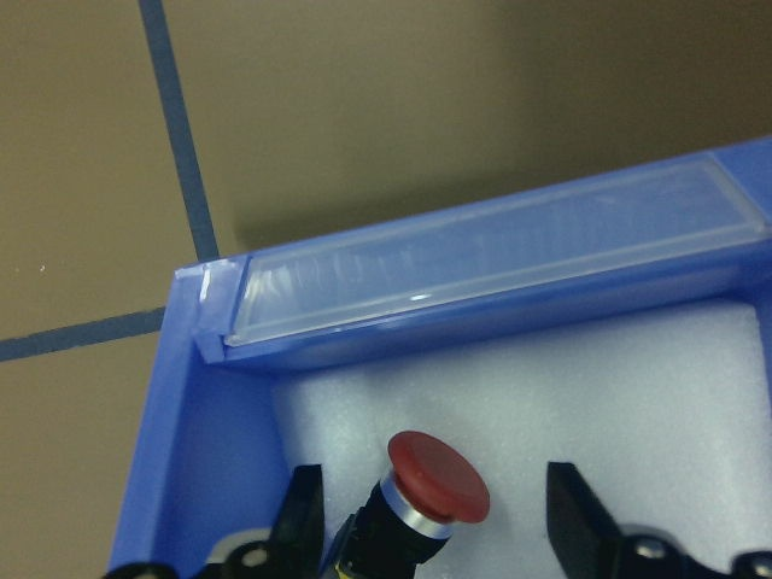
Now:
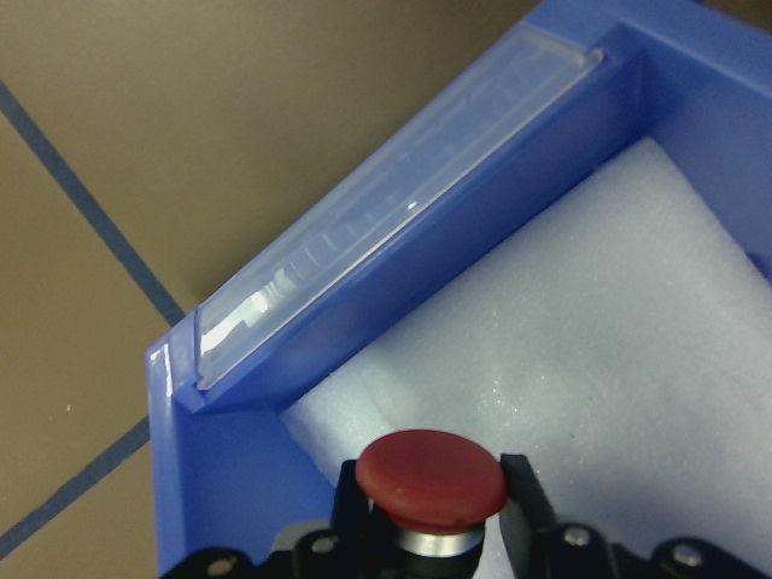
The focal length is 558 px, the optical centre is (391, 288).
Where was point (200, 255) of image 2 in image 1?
[258, 190]
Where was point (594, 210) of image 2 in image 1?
[668, 345]
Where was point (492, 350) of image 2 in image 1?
[508, 425]
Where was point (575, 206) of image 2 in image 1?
[653, 334]
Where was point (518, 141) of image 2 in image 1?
[657, 269]
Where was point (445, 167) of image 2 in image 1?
[572, 255]
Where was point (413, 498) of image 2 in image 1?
moved
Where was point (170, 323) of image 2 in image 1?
[195, 241]
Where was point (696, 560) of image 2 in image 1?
on the gripper
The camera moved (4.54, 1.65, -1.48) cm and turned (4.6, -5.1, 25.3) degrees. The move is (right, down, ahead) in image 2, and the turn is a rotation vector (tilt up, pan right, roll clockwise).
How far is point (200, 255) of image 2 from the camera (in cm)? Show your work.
Match in image 1: (258, 190)
Lens distortion: small
Without the rotation = (258, 190) rotated by (-4.6, 5.1, -25.3) degrees = (290, 289)
Disparity in x = 290 - 200 = 90 px
Pixels from centre = 290 - 391 = -101 px
Depth = (focal length * move right - pixels from centre * move ahead) / disparity = (558 * 4.54 - (-101) * (-1.48)) / 90 = (2533.32 - 149.48) / 90 = 2383.84 / 90 = 26.5 cm
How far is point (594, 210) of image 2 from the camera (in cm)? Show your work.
Match in image 1: (668, 345)
Lens distortion: small
Without the rotation = (668, 345) rotated by (-4.6, 5.1, -25.3) degrees = (740, 251)
Disparity in x = 740 - 594 = 146 px
Pixels from centre = 740 - 391 = 349 px
Depth = (focal length * move right - pixels from centre * move ahead) / disparity = (558 * 4.54 - 349 * (-1.48)) / 146 = (2533.32 - (-516.52)) / 146 = 3049.84 / 146 = 20.9 cm
